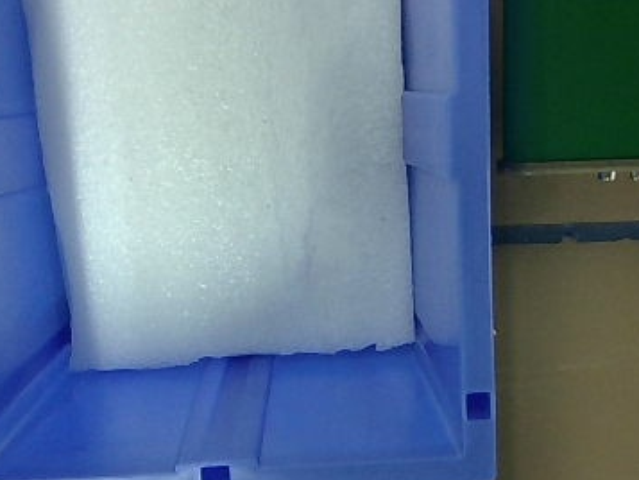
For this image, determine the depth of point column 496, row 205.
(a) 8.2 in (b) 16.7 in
b
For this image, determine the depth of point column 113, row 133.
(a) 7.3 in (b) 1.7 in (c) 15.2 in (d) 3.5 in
c
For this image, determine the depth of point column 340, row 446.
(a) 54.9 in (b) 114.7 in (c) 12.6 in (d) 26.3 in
c
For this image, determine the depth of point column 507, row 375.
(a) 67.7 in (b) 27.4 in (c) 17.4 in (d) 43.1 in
c
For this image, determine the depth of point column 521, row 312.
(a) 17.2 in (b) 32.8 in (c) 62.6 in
a
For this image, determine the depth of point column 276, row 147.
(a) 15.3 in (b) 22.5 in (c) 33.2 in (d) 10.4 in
a
